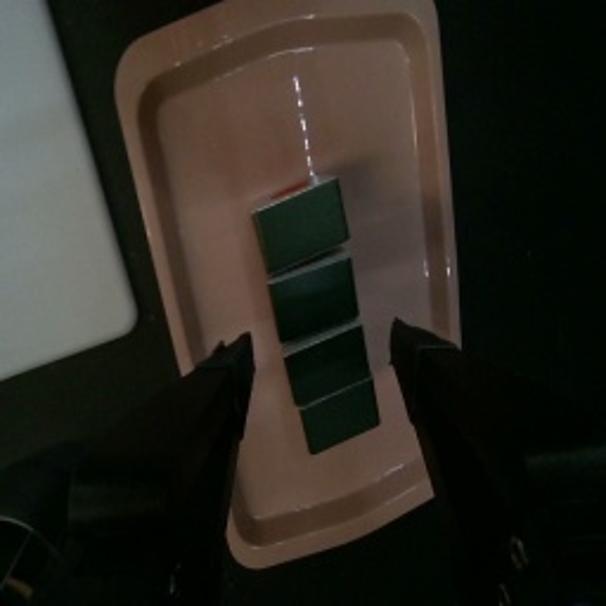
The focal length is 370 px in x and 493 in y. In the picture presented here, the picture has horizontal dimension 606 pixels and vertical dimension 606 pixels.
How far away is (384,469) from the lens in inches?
9.11

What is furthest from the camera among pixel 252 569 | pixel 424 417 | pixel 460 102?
pixel 252 569

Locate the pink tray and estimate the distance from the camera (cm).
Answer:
(190, 237), 18.1 cm

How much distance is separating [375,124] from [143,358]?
14.8cm

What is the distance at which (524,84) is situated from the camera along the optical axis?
0.648 ft

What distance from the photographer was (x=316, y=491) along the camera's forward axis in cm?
22.5

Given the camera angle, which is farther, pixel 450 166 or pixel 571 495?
pixel 450 166

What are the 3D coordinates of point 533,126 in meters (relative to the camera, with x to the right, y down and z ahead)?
(0.127, -0.074, 0.204)

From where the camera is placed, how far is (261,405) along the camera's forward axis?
0.206 meters

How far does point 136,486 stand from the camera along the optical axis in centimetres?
7.1

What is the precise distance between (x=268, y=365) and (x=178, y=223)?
72 millimetres

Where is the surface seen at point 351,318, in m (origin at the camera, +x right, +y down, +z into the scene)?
(0.020, 0.005, 0.159)

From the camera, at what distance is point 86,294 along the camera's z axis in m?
0.175

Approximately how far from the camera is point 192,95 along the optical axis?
168 millimetres

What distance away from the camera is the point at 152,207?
168 mm

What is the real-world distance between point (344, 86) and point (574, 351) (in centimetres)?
20.0

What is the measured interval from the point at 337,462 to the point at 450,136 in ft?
0.502

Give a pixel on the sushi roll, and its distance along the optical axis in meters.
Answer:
(316, 320), 0.158 meters

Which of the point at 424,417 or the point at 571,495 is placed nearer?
the point at 571,495
